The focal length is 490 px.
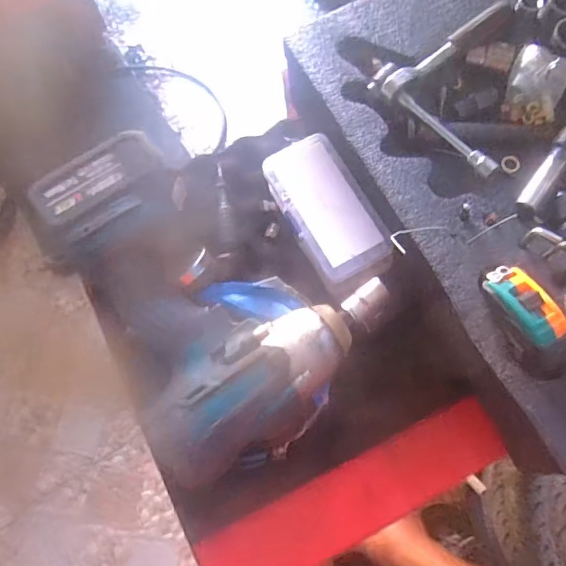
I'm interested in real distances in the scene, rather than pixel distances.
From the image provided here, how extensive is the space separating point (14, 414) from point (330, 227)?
49.31 inches

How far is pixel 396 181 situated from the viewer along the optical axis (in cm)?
38.0

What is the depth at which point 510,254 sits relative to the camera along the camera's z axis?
0.354m

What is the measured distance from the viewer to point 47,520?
1.251m

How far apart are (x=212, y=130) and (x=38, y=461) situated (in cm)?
108.7

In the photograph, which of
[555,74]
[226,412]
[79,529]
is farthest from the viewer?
[79,529]

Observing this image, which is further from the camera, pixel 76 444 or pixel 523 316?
pixel 76 444

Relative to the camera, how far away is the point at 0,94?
1689 mm

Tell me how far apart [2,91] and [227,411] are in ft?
5.686

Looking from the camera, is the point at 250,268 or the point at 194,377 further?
the point at 250,268

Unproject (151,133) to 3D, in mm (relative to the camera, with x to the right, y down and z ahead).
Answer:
(-409, -470, 1622)

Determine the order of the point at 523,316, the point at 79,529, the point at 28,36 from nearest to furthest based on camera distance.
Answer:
1. the point at 523,316
2. the point at 79,529
3. the point at 28,36

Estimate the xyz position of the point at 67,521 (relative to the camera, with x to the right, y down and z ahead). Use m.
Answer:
(-0.540, 0.607, 1.246)

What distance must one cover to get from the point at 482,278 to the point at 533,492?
0.573m

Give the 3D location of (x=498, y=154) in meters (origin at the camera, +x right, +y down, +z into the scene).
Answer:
(0.187, -0.111, 0.414)

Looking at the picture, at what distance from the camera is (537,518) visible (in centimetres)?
70.9

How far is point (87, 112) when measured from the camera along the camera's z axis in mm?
1725

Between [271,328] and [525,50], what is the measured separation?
0.326 meters

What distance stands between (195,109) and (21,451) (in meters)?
1.141

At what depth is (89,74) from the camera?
5.556 feet

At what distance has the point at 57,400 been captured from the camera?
1306 mm

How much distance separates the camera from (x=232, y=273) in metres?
0.467

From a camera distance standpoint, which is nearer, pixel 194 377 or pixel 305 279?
pixel 194 377
